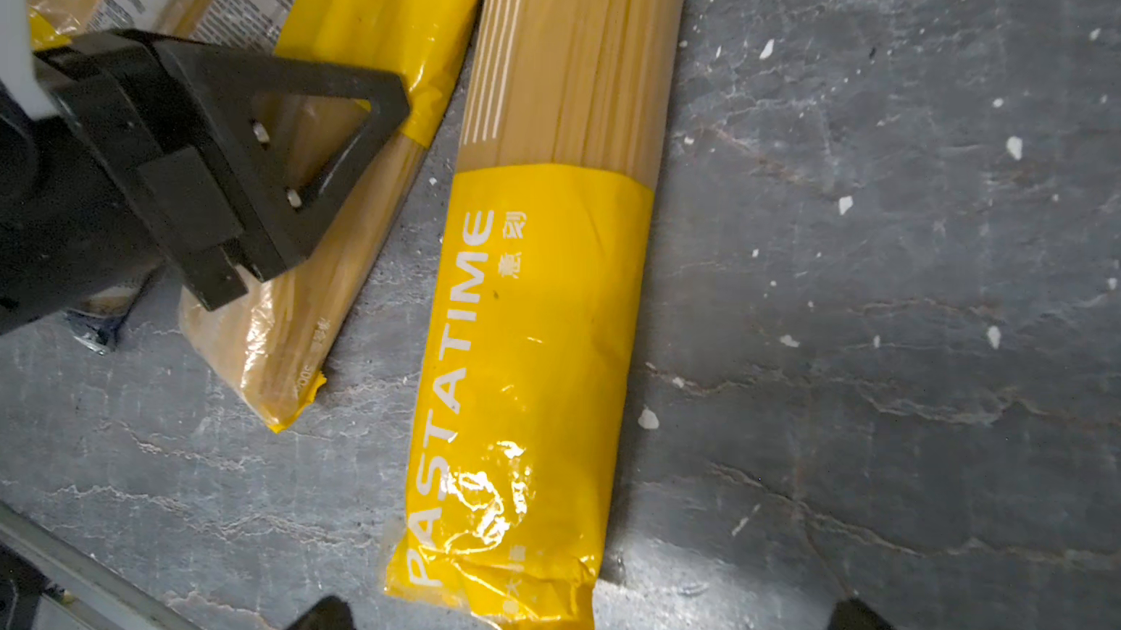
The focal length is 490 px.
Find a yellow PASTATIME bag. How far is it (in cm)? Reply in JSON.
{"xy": [533, 316], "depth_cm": 16.6}
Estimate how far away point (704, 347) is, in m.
0.177
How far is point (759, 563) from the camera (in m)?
0.165
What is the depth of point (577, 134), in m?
0.171
